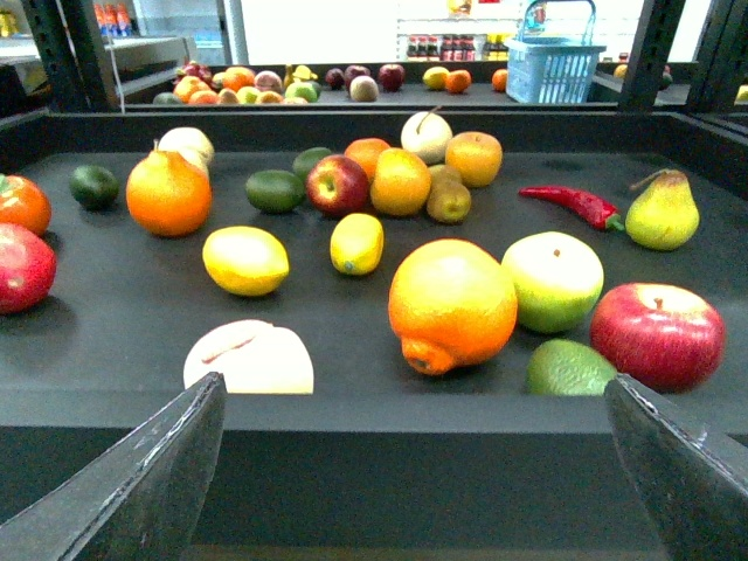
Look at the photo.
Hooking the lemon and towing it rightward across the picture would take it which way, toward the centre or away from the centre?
toward the centre
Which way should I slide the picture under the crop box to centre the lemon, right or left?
right
